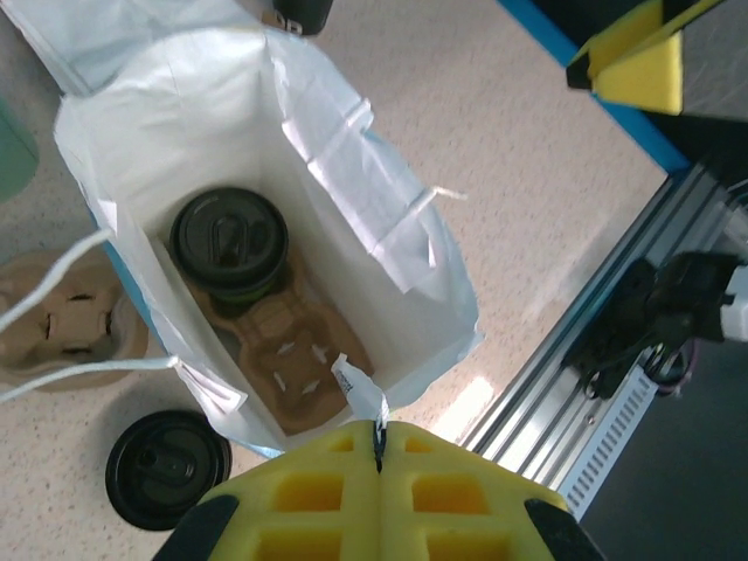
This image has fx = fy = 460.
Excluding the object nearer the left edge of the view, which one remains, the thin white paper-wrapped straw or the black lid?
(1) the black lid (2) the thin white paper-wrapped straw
2

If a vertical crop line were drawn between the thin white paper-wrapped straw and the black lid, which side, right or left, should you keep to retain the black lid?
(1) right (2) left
2

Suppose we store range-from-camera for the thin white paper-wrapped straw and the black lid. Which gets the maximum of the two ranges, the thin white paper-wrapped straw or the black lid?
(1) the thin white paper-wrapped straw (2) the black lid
2

